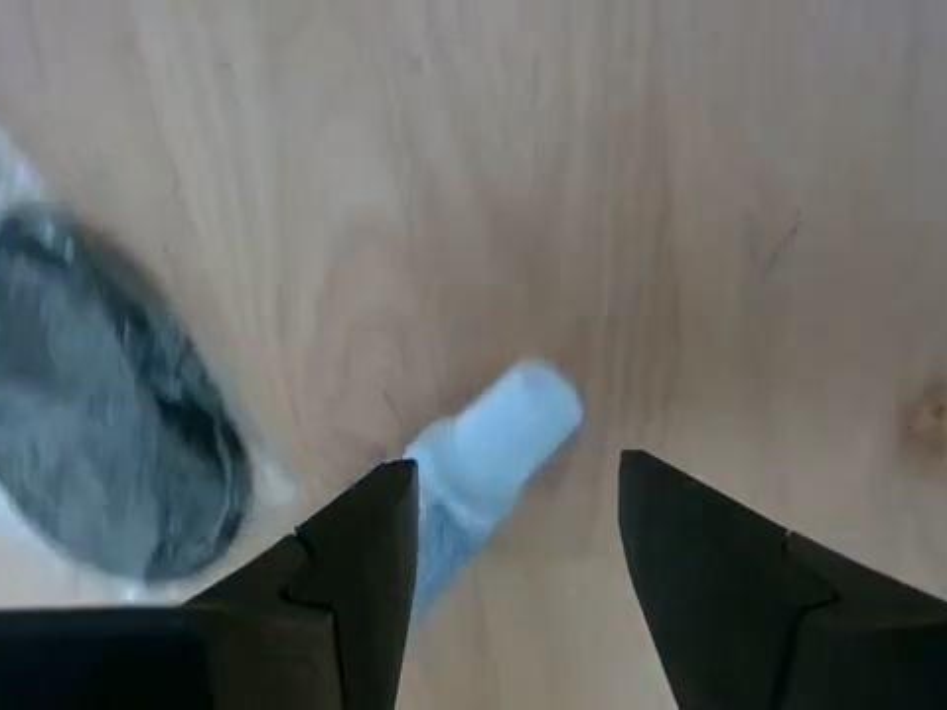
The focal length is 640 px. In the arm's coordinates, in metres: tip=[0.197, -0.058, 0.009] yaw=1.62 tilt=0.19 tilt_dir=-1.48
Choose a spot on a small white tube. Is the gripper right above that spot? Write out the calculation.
Small white tube: pixel (486, 456)
Spot straight below the gripper: (524, 426)
Offset right in the picture: about -0.007 m
Offset up in the picture: about -0.006 m
Picture right, in the arm's axes = (cos(yaw), sin(yaw)) = (cos(1.62), sin(1.62)) = (-0.049, 0.999)
Picture up, in the arm's axes = (-sin(yaw), cos(yaw)) = (-0.999, -0.049)
Move = offset right * picture right + offset up * picture up = -0.007 * (-0.049, 0.999) + (-0.006) * (-0.999, -0.049) = (0.006, -0.007) m
Goal = tip + move = (0.197, -0.058) + (0.006, -0.007) = (0.203, -0.065) m
Distance to move = sqrt(0.006^2 + (-0.007)^2) = 0.009 m
Lined up (within 0.02 m)? 0.009 < 0.02, so yes
